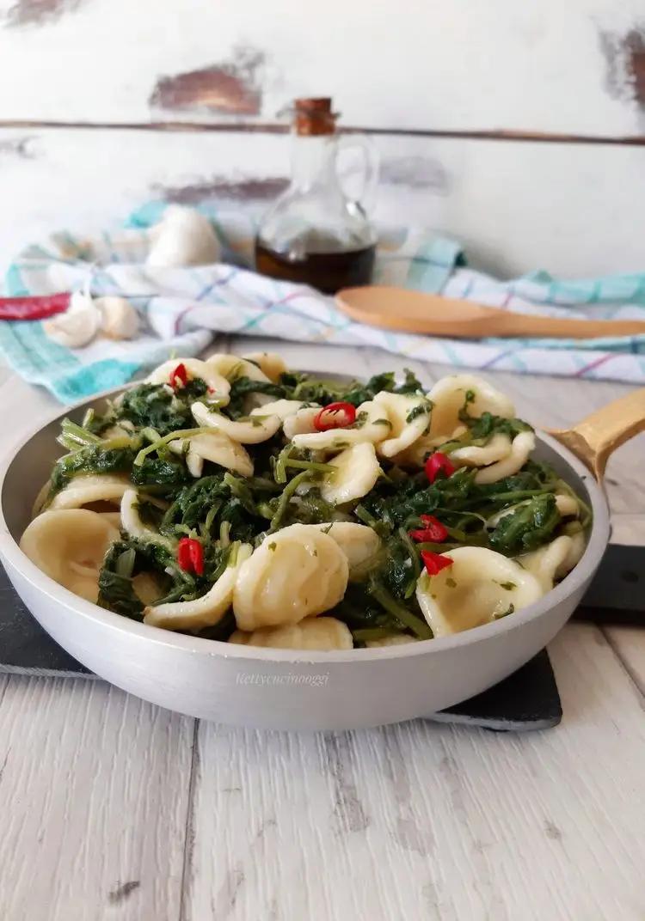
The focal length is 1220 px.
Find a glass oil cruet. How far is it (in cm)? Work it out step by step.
Location: (320, 209)
Opposite edges: (316, 286), (325, 99)
Size in the image = sqrt((325 - 316)^2 + (286 - 99)^2) = 187 px
Real size ≈ 15.3 cm
Distance from the camera = focal length * real size / size in the image = 1220 * 15.3 / 187 = 99.8 cm
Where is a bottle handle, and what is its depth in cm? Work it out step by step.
Location: (368, 168)
Opposite edges: (356, 135), (371, 209)
Size in the image = sqrt((371 - 356)^2 + (209 - 135)^2) = 76 px
Real size ≈ 6.4 cm
Distance from the camera = focal length * real size / size in the image = 1220 * 6.4 / 76 = 102.7 cm
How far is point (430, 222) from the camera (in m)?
1.10
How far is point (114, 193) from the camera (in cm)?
109.8
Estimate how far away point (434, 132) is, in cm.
105.4
